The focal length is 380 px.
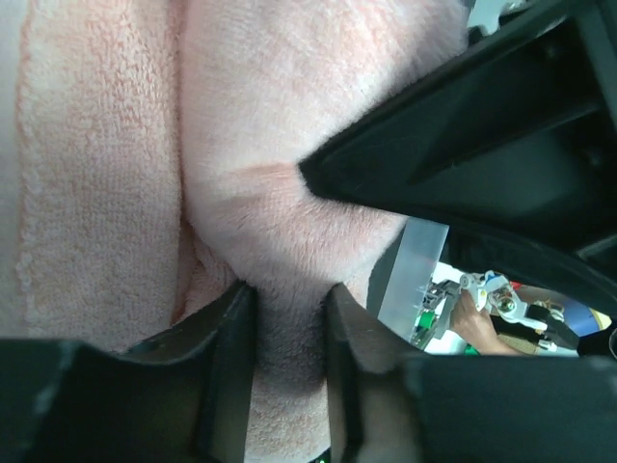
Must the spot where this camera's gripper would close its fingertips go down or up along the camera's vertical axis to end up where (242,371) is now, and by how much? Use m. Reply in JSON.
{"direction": "down", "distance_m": 0.019}

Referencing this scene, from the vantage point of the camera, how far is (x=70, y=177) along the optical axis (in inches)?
3.97

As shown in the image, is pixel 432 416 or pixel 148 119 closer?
pixel 432 416

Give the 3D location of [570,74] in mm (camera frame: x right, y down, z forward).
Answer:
(63, -38, 89)

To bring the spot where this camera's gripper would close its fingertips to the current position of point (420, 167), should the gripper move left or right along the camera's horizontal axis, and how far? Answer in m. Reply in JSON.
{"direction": "right", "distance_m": 0.039}

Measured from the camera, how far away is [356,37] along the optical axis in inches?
3.98

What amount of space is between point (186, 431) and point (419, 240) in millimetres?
525

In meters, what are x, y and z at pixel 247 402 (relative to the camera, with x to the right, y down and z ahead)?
(-0.017, 0.049, 0.109)

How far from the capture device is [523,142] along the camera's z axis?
10.3 cm

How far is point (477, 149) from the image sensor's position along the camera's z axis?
10.4 cm

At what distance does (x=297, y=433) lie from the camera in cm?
13.6

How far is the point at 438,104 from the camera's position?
0.335 ft

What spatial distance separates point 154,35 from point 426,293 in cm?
80.1

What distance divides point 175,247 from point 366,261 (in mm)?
67

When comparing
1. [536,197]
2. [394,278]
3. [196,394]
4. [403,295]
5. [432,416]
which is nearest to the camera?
[432,416]

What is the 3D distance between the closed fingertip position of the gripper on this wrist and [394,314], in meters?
0.438

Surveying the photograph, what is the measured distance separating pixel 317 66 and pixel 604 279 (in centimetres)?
10.1

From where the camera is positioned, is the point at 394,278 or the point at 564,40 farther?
the point at 394,278

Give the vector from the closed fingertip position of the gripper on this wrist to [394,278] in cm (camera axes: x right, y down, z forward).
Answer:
(11.6, 3.8, 32.6)

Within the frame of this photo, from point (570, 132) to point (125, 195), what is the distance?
0.126 metres

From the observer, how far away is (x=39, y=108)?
0.297 feet

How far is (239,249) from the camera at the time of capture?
0.402 ft

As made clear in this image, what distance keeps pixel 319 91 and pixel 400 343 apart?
0.070 m

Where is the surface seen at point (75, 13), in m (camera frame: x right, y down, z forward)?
(-0.055, -0.053, 0.089)

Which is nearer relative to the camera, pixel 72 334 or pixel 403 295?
pixel 72 334

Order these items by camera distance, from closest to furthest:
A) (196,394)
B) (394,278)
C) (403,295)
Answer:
(196,394), (394,278), (403,295)

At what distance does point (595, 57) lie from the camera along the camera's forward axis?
0.080 metres
